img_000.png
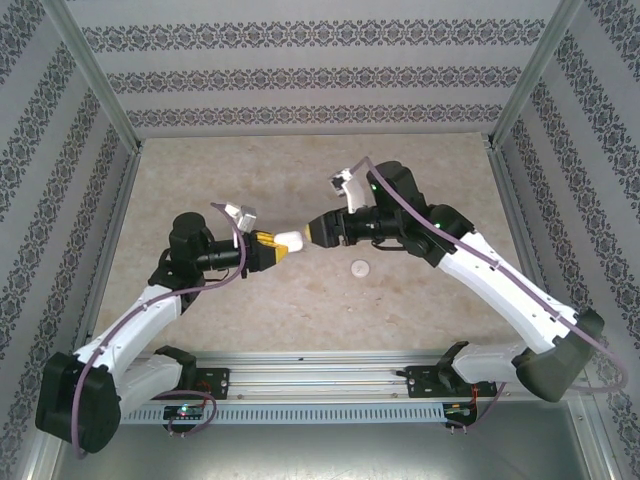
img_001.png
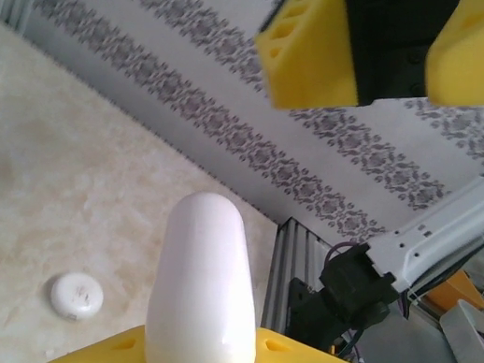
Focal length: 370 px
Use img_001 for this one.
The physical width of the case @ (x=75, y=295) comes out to five centimetres.
